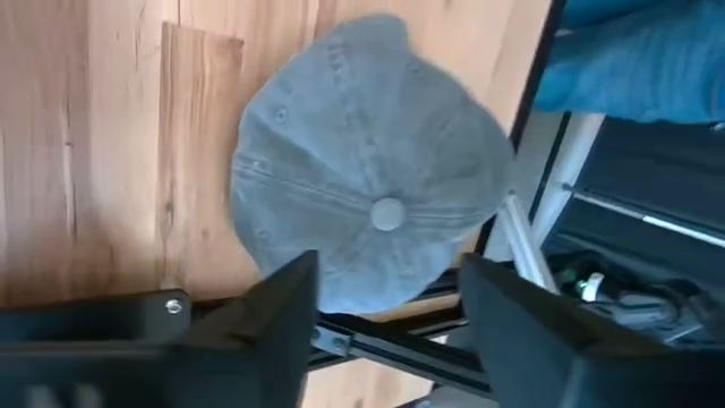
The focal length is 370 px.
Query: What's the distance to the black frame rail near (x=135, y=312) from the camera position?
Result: Its depth is about 22.3 cm.
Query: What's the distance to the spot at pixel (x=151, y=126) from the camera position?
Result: Its depth is about 21.0 cm.
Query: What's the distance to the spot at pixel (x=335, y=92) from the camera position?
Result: Its depth is about 20.4 cm.
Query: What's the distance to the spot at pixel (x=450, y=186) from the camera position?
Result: Its depth is about 20.8 cm.
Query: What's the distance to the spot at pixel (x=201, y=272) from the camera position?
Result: Its depth is about 26.1 cm.
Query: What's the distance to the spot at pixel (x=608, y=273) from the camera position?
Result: Its depth is about 52.2 cm.
